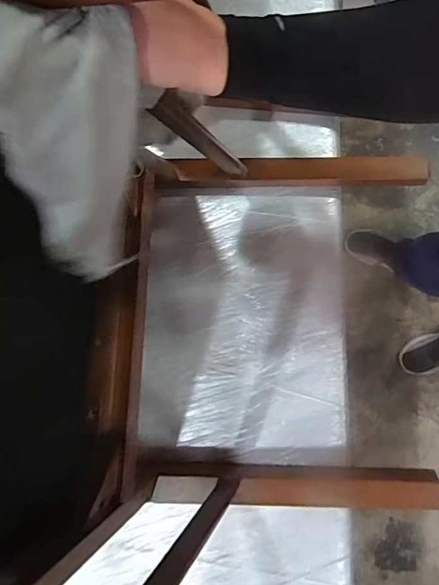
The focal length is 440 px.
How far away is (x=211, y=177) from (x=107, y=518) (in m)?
0.41

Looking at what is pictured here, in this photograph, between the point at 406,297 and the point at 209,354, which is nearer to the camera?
the point at 209,354

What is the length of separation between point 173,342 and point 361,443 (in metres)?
0.84

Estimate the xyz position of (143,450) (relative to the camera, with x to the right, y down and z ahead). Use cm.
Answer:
(-8.9, 20.2, 69.3)

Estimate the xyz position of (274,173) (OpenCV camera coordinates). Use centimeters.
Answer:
(8.0, -17.2, 60.1)

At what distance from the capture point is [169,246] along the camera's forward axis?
2.168 ft

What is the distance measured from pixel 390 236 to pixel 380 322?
0.26 metres

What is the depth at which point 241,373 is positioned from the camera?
25.63 inches

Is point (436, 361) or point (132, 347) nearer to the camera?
point (132, 347)

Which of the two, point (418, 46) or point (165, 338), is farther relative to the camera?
point (165, 338)

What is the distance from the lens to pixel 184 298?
26.02 inches

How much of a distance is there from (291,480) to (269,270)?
270 mm

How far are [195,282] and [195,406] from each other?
0.546 feet

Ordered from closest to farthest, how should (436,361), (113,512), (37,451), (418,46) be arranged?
1. (418,46)
2. (113,512)
3. (37,451)
4. (436,361)

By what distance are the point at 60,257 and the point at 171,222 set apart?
0.30 m

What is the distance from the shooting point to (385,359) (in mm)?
1272

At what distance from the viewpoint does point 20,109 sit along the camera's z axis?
0.25 metres

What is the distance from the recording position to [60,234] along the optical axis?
1.131ft

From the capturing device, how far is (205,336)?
66.1cm

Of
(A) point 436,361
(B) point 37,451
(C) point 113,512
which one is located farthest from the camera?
(A) point 436,361

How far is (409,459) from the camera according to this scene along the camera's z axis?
126.3 cm

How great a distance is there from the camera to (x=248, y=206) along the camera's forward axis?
646mm

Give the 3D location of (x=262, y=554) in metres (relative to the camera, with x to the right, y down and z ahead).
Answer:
(0.069, 0.328, 0.651)
